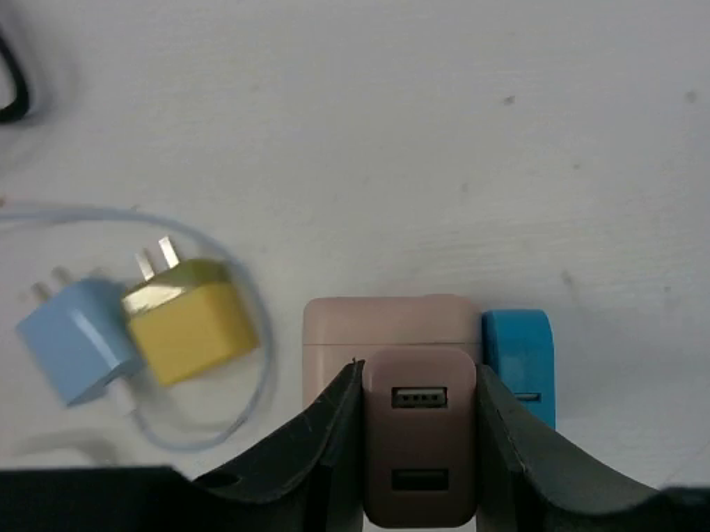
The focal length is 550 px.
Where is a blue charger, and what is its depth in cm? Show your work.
Pixel: (70, 357)
Opposite edges: (59, 291), (113, 377)
Size in the image = sqrt((113 - 59)**2 + (377 - 291)**2) = 102 px
Real size ~ 4.3 cm
Distance = focal length * real size / size in the image = 550 * 4.3 / 102 = 23.2 cm
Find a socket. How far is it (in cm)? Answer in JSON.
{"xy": [421, 440], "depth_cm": 11.1}
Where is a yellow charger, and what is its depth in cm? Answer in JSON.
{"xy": [192, 329], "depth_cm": 22.5}
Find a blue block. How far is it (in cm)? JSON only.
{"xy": [519, 373], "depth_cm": 15.8}
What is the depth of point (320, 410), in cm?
10.6
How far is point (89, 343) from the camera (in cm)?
23.0
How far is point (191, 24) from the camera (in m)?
0.25
